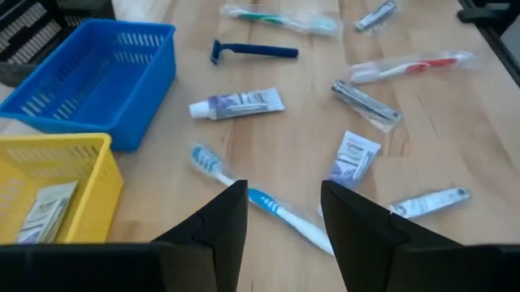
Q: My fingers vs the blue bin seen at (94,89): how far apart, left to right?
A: The off-center distance of the blue bin from the gripper centerline is 21.2 centimetres to the left.
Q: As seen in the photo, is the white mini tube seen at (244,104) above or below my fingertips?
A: In the photo, the white mini tube seen at (244,104) is above the fingertips.
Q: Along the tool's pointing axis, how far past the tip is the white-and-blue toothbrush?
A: Projected onto the approach axis, the distance from the fingertips to the white-and-blue toothbrush comes to 12.5 centimetres.
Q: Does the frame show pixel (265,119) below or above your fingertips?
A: In the frame, pixel (265,119) is above the fingertips.
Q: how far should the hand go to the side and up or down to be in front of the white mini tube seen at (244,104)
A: Relative to where the gripper currently aims, the white mini tube seen at (244,104) lies 2.9 centimetres to the left and 0.4 centimetres up.
